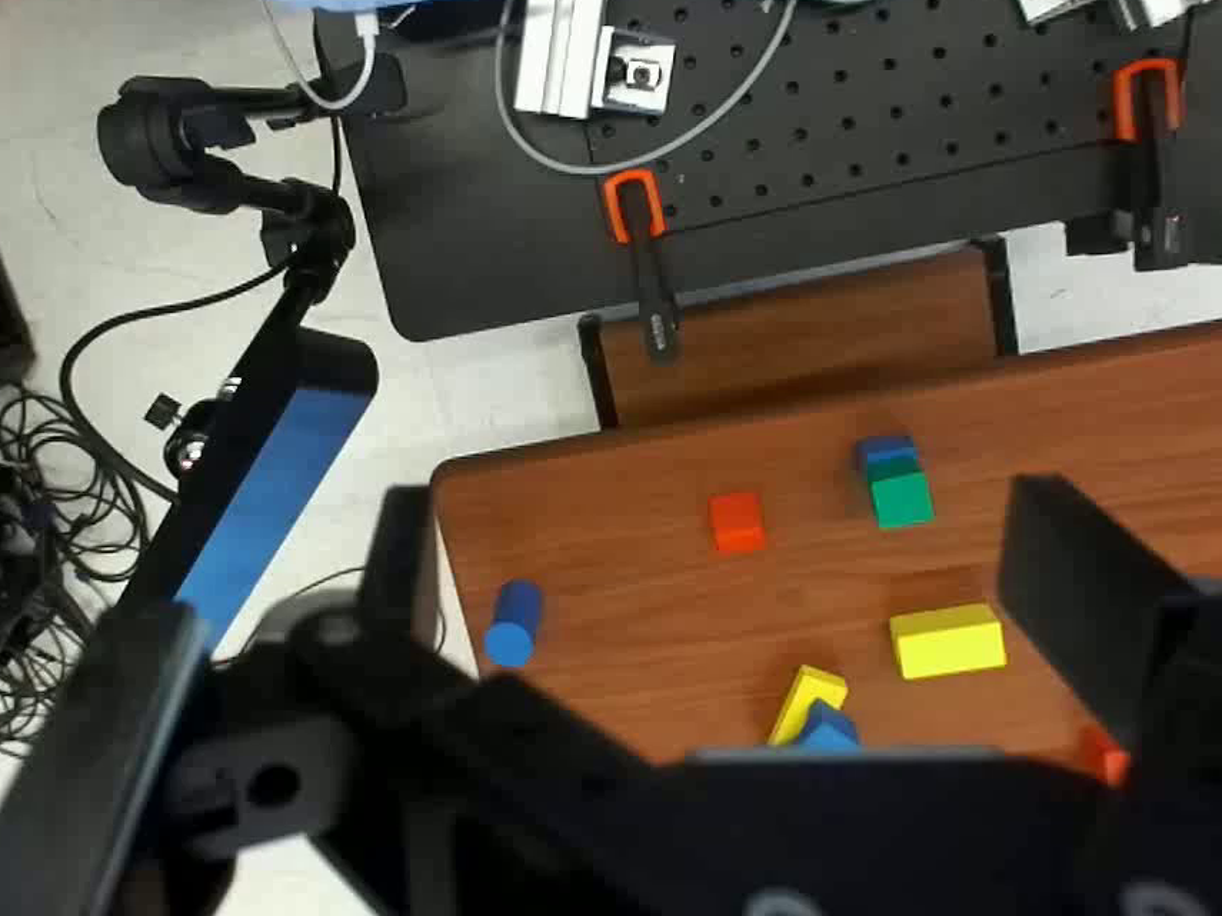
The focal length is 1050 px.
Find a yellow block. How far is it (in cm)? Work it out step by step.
Location: (951, 639)
Edges: (894, 649), (1000, 633)
Apparent span = √((1000 − 894)² + (649 − 633)²) = 107 px
Actual span ≈ 6.5 cm
Distance = focal length × actual span / apparent span = 1050 × 6.5 / 107 = 63.8 cm
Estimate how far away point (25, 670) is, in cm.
162.3
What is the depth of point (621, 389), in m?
1.407
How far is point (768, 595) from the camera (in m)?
0.679
